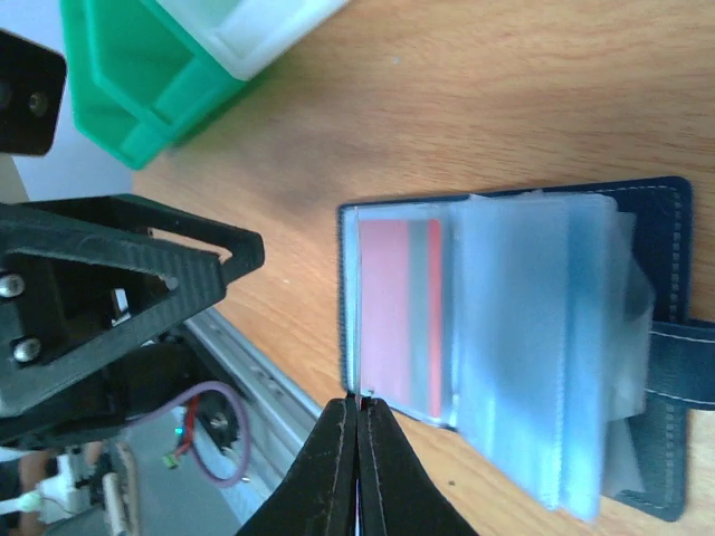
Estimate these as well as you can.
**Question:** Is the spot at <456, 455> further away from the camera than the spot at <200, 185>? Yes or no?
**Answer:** no

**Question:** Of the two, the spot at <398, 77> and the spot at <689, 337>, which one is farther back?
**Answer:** the spot at <398, 77>

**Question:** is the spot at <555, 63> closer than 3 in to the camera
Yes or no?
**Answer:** no

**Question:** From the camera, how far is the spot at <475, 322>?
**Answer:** around 6.5 in

